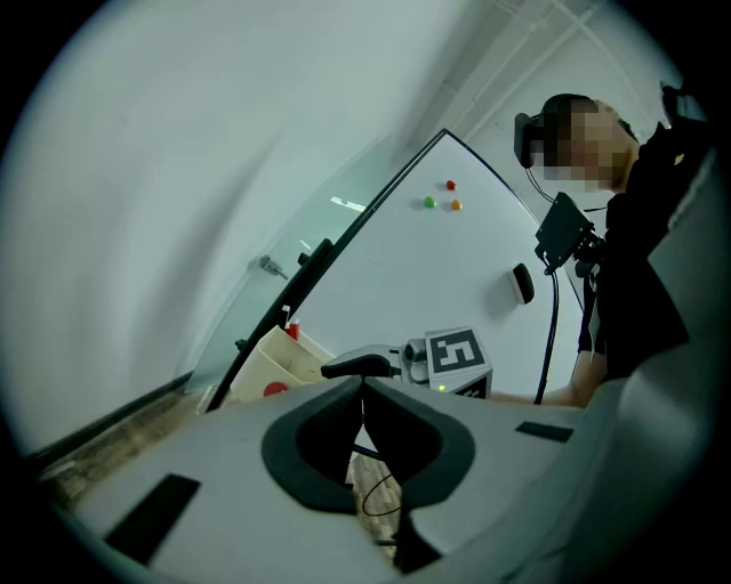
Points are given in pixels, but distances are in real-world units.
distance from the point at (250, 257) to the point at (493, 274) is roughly 0.983 m
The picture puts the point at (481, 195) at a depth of 0.390 m.
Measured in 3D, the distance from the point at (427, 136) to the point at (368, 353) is 2.577 m.
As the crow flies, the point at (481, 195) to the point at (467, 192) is 0.051 m.
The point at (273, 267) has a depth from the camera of 0.879 m.
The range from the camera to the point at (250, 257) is 0.763 m.
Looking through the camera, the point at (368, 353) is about 0.239 m away.
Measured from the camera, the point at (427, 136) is 1.636 m away.
